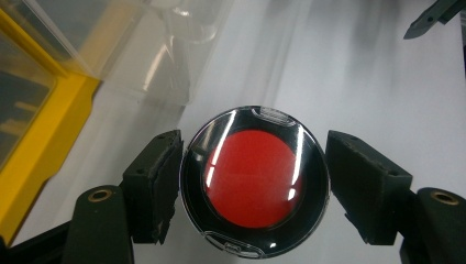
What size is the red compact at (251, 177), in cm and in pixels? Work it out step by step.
True span ≈ 5.3 cm
Edge pixels: (209, 121), (300, 242)
Apparent span = √((300 − 209)² + (242 − 121)²) = 151 px
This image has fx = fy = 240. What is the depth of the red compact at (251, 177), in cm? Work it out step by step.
Depth = focal length × true span ÷ apparent span = 240 × 5.3 ÷ 151 = 8.4 cm
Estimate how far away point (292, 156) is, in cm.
8.8
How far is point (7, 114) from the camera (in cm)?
13.4
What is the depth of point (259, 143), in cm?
9.0
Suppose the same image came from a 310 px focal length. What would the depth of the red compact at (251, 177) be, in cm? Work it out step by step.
Depth = focal length × true span ÷ apparent span = 310 × 5.3 ÷ 151 = 10.9 cm
